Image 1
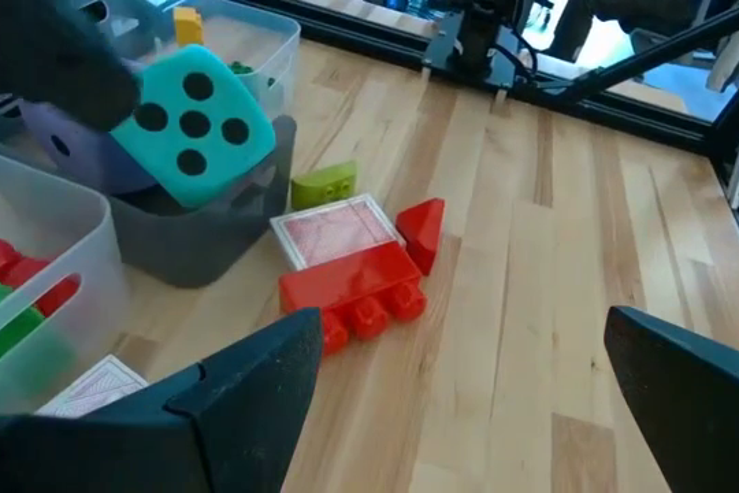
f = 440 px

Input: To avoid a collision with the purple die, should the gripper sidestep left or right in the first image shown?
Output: right
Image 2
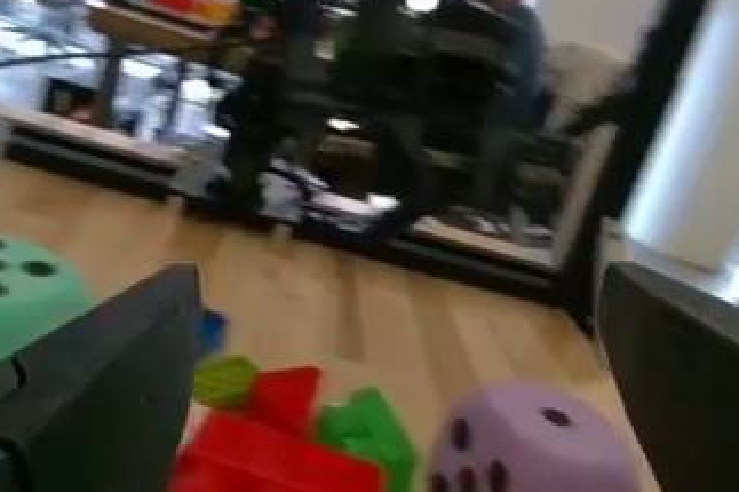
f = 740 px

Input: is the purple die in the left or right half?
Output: right
